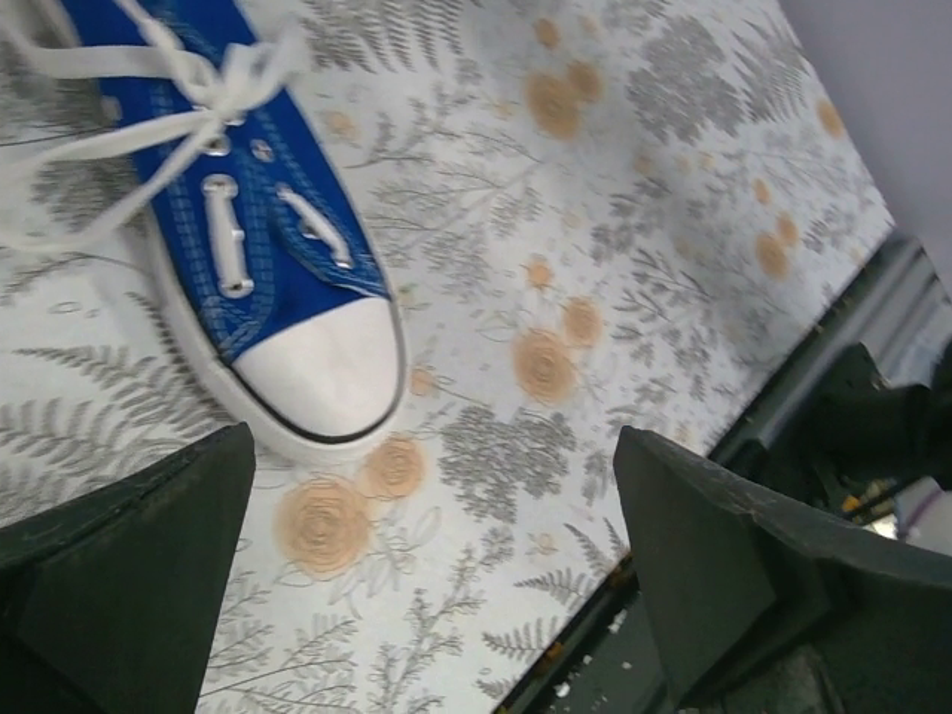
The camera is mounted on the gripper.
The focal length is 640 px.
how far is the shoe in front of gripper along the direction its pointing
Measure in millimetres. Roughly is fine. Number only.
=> 87
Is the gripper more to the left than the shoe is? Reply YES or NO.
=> NO
